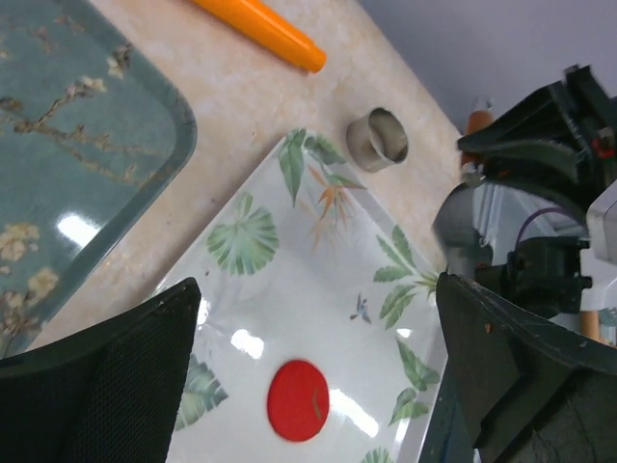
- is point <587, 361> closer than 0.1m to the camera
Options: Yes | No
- Yes
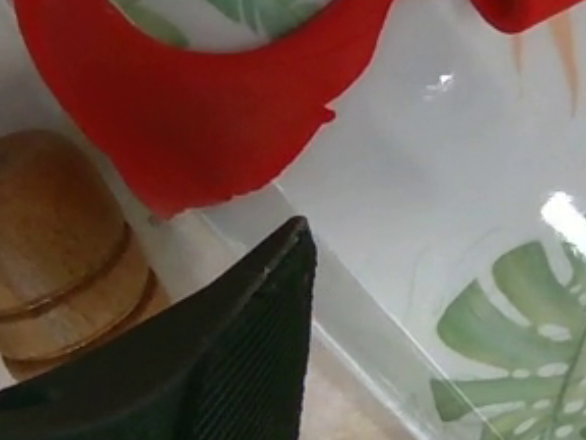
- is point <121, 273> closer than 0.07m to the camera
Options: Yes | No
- No
